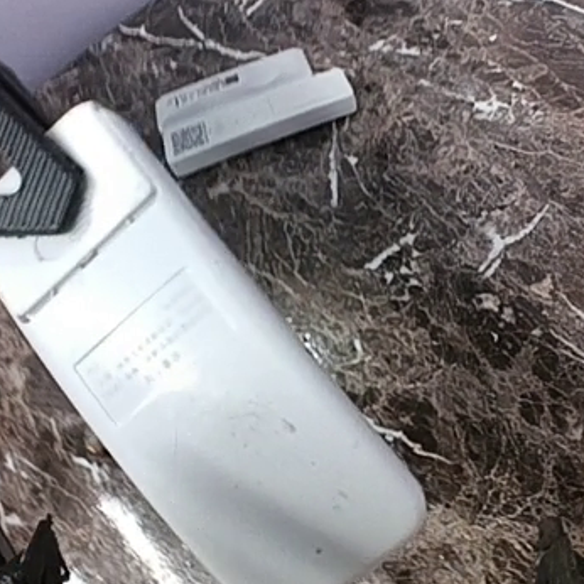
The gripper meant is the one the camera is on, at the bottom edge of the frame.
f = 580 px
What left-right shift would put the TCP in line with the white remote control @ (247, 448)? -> Left by 0.4 inches
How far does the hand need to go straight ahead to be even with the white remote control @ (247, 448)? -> 1.4 inches
